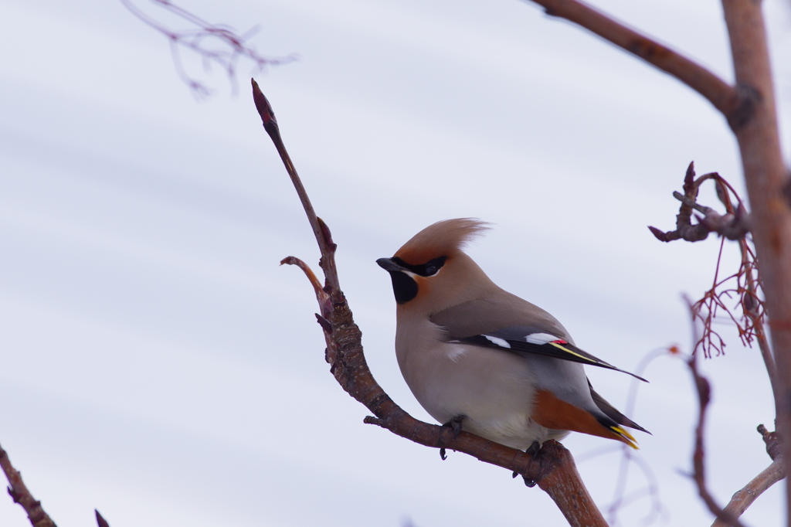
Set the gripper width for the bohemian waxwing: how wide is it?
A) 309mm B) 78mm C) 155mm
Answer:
B
